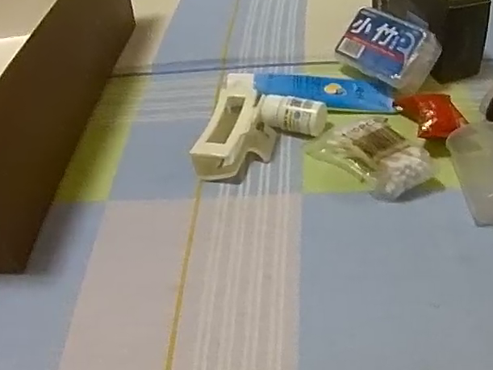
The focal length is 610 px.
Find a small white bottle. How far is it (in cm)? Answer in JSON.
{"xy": [293, 112], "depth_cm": 43.5}
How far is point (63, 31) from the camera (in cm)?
41.0
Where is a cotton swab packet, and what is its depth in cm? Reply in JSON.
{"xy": [378, 153], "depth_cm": 40.1}
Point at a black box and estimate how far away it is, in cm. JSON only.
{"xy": [431, 1], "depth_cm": 44.6}
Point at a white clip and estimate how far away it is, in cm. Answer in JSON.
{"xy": [230, 134], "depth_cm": 42.6}
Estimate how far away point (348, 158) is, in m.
0.423
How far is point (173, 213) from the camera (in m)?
0.409
